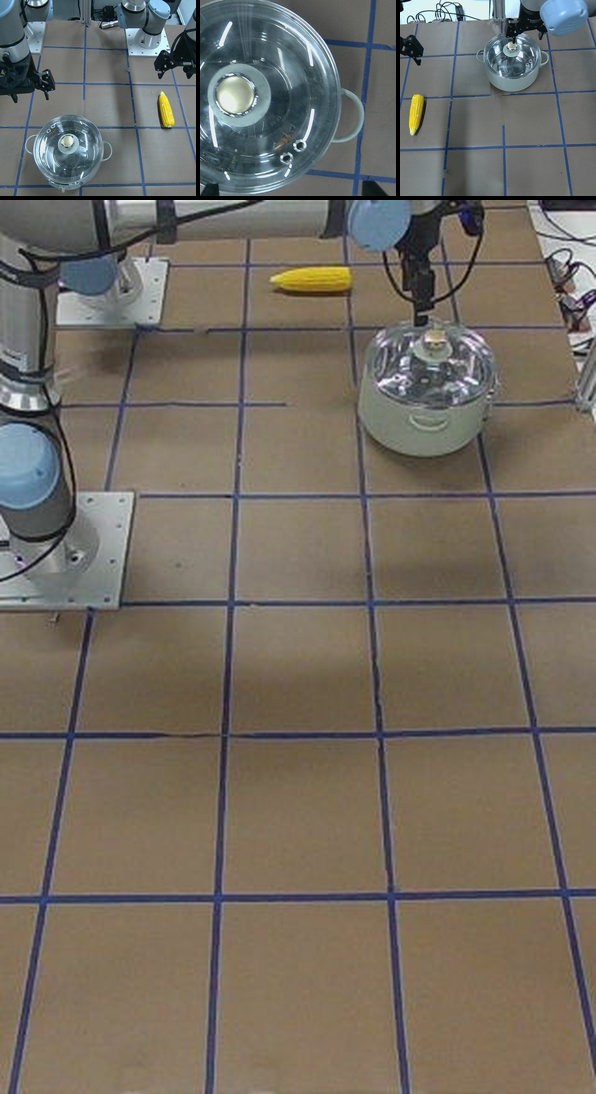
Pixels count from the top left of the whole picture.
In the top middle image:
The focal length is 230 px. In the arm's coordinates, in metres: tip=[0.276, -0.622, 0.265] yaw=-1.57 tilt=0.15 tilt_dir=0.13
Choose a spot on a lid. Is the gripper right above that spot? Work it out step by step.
Lid: at (275, 72)
Going straight down, the gripper lands at: (283, 151)
Error right in the image: about -0.009 m
Error up in the image: about 0.113 m
Image right, in the arm's axes = (cos(yaw), sin(yaw)) = (cos(-1.57), sin(-1.57)) = (0.001, -1.000)
Image up, in the arm's axes = (-sin(yaw), cos(yaw)) = (1.000, 0.001)
Move = error right * image right + error up * image up = -0.009 * (0.001, -1.000) + 0.113 * (1.000, 0.001) = (0.113, 0.009) m
New position = tip + move = (0.276, -0.622) + (0.113, 0.009) = (0.389, -0.613) m
Length of the move = sqrt(0.113^2 + 0.009^2) = 0.113 m
Lined up (within 0.02 m)? 0.113 >= 0.02, so no
